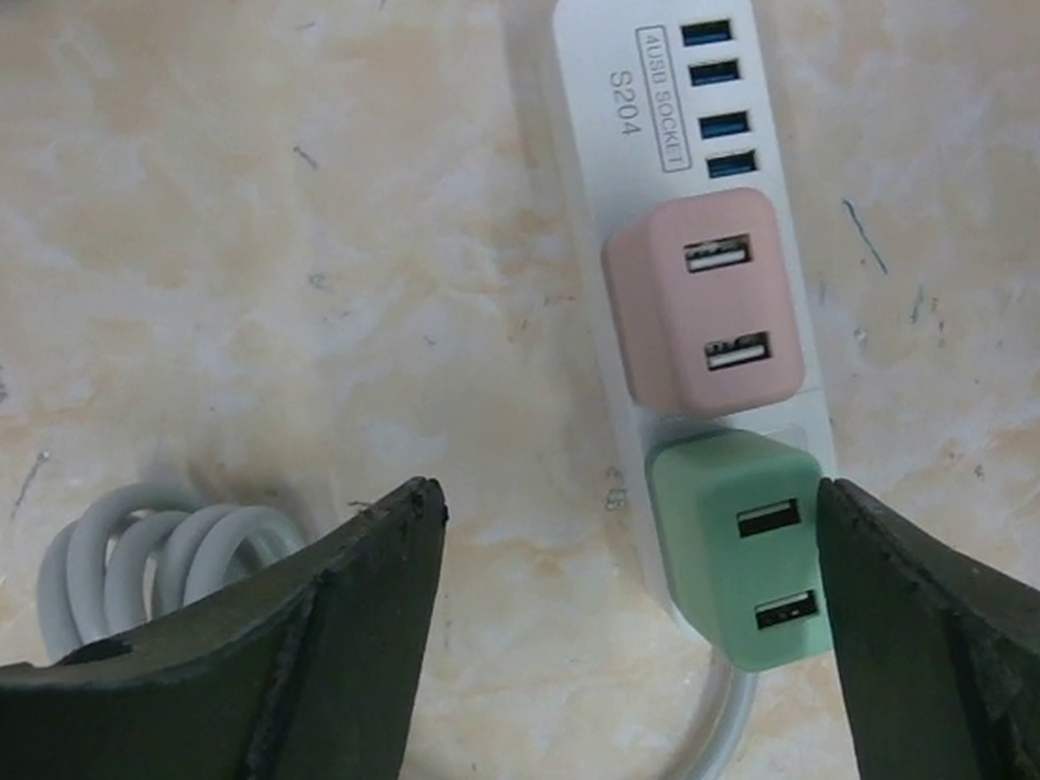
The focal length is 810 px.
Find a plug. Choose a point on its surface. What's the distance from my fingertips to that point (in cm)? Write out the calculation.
Where the fingertips would meet: at (627, 501), depth ≈ 14.9 cm
Plug: at (694, 263), depth ≈ 14.5 cm
Forward = object depth − fingertip depth = 14.5 − 14.9 = -0.4 cm
Right of the fingertips ≈ 1.2 cm
Down from the fingertips ≈ -4.3 cm
Distance = √(forward² + right² + down²) = √((-0.4)² + 1.2² + (-4.3)²) = 4.5 cm
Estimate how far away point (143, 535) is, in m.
0.17
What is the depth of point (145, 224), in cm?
19.7
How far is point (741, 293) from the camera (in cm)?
14.6
